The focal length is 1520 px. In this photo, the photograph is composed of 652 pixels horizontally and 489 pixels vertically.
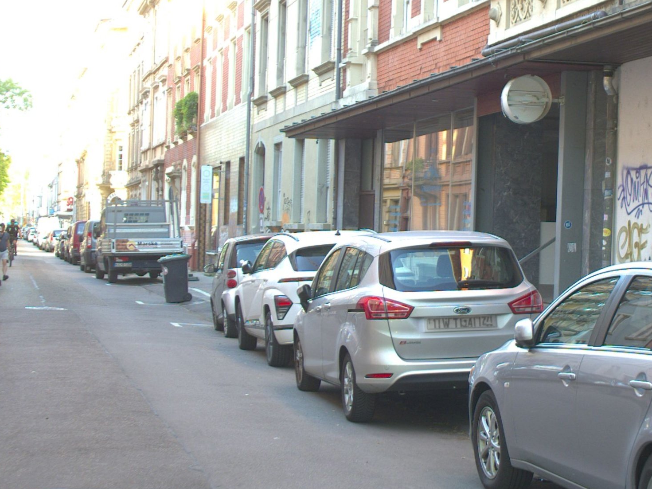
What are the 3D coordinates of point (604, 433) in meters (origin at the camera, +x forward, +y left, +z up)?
(7.56, -1.39, -0.93)

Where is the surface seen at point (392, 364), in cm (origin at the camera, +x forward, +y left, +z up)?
(1220, -53, -95)

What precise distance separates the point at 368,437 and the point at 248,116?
35.4 m

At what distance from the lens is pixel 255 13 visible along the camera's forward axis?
46273 mm

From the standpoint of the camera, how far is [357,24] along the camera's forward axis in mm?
31881

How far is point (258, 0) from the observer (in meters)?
45.9

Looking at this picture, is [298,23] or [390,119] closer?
[390,119]

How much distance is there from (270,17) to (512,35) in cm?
2269

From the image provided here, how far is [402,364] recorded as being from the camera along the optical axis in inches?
482

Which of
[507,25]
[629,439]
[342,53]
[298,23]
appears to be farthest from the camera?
[298,23]

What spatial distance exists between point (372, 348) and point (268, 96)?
103ft

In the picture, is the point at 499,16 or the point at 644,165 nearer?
the point at 644,165

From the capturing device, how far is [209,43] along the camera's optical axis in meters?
57.2

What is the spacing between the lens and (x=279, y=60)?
1627 inches

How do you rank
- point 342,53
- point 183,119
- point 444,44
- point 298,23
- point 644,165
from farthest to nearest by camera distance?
1. point 183,119
2. point 298,23
3. point 342,53
4. point 444,44
5. point 644,165

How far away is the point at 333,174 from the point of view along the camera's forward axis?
34.1 meters

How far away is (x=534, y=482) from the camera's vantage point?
9017 millimetres

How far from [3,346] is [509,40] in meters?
8.07

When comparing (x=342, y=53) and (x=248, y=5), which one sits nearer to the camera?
(x=342, y=53)

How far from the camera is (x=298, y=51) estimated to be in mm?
39814

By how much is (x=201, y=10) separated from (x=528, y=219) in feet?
135

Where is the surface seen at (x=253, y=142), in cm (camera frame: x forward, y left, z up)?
(4569, 217, 306)

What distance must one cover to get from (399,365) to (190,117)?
48.8 m
